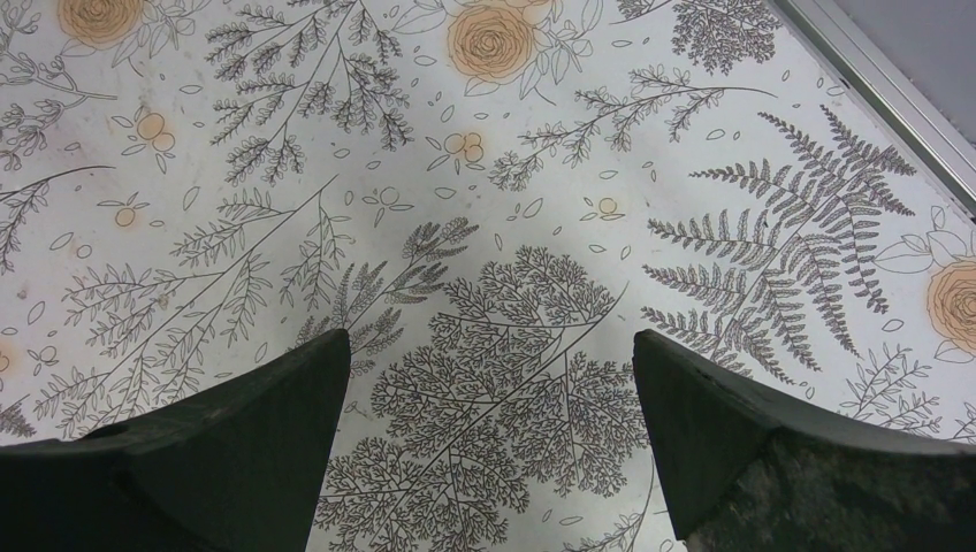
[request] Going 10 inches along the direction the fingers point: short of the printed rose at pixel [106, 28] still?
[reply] No.
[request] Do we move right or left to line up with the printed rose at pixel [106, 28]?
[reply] For alignment with the printed rose at pixel [106, 28], the direction of travel is left.
